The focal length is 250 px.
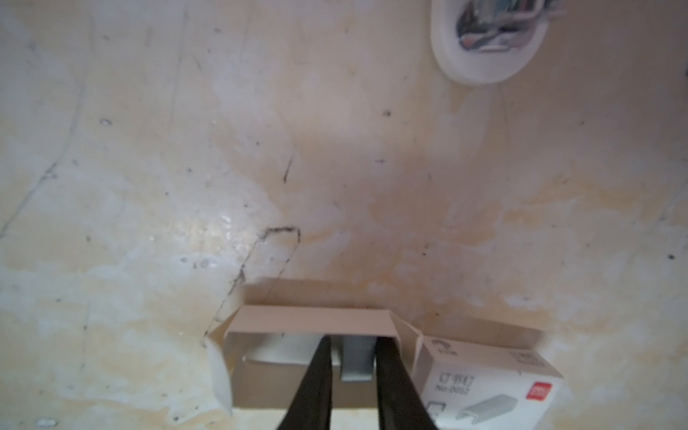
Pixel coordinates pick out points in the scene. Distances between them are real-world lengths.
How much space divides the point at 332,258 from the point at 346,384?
43 millimetres

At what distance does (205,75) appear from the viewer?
2.61 inches

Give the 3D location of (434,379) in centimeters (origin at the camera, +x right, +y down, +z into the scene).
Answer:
(3.1, 5.3, 8.6)

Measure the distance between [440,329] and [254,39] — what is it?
0.110 m

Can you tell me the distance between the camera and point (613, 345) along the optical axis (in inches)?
4.19

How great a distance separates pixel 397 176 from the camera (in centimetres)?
7.7

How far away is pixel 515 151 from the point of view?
0.076 m

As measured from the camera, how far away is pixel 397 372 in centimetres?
7.3

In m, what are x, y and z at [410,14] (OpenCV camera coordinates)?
(0.017, -0.049, 0.064)

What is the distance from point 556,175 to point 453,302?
54 mm

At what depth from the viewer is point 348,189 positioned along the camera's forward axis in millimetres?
78

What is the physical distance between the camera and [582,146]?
0.250ft

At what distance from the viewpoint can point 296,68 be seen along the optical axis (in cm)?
6.6

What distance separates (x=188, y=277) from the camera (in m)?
0.085

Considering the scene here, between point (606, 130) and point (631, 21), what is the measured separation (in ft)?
0.090

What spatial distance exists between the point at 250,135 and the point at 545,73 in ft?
0.284

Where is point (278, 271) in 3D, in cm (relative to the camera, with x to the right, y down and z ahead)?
(-2.2, 1.8, 8.6)

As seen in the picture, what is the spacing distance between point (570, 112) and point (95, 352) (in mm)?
178

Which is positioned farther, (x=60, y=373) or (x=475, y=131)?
(x=60, y=373)

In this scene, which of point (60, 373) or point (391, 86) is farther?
point (60, 373)
